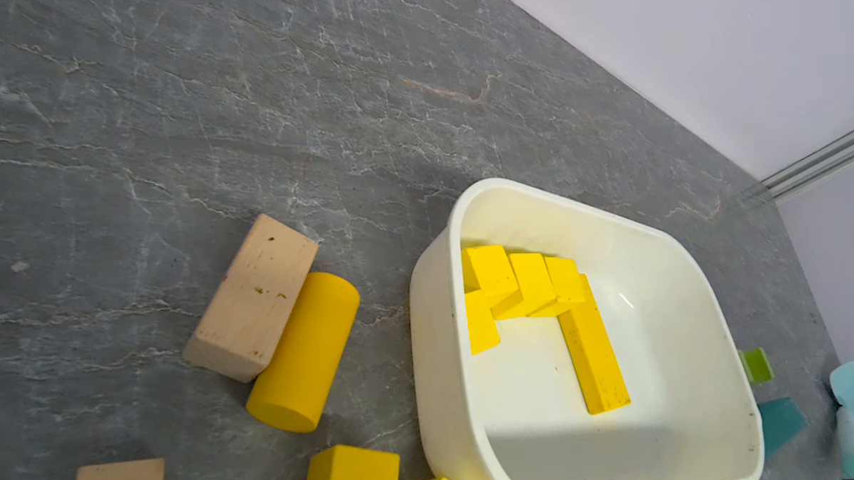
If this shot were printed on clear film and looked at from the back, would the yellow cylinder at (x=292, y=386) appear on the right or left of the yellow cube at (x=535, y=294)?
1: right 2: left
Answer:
1: right
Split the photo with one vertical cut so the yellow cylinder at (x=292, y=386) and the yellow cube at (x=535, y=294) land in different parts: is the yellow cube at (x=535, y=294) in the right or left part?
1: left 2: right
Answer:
2: right
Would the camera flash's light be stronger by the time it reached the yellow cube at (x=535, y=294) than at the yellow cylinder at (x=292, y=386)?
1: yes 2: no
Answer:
2: no
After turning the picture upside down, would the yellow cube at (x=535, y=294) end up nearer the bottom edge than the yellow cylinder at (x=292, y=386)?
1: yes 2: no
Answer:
1: yes
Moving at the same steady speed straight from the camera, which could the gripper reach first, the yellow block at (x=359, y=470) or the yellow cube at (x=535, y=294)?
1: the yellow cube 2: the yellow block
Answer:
2: the yellow block
